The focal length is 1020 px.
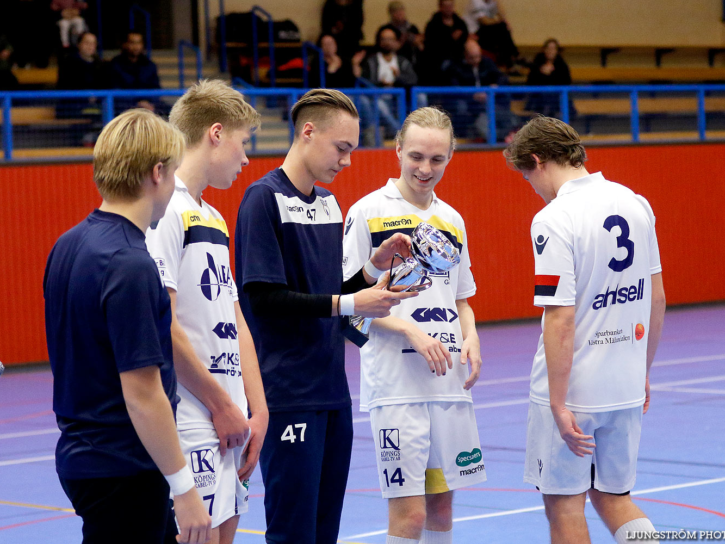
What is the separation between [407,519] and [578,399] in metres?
0.86

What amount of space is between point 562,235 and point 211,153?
139 cm

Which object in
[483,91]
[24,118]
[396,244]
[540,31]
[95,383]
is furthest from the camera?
[540,31]

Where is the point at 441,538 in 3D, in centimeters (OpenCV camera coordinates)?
(33, 113, 432)

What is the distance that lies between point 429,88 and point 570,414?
37.2 feet

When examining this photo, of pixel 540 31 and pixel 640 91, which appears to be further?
pixel 540 31

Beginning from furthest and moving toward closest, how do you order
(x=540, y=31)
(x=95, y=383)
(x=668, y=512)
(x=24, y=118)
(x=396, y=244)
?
1. (x=540, y=31)
2. (x=24, y=118)
3. (x=668, y=512)
4. (x=396, y=244)
5. (x=95, y=383)

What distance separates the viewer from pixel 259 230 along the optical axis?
366 cm

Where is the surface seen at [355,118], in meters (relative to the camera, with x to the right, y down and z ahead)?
(-0.03, -0.59, 3.92)

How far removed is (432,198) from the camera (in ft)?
15.2

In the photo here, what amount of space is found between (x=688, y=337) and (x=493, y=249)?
345cm

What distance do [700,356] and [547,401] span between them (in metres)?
8.55

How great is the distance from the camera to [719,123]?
58.3ft

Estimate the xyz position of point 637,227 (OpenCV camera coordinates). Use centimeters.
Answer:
(109, -18, 404)

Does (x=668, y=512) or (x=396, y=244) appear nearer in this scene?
(x=396, y=244)

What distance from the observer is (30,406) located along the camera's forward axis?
10.2m

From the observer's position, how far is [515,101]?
1560 centimetres

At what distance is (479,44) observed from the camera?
18607 millimetres

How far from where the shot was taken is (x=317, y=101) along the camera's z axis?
3.87m

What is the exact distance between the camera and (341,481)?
3.83 meters

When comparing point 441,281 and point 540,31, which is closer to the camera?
point 441,281

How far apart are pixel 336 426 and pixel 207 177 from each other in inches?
41.0

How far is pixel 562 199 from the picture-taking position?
13.2ft
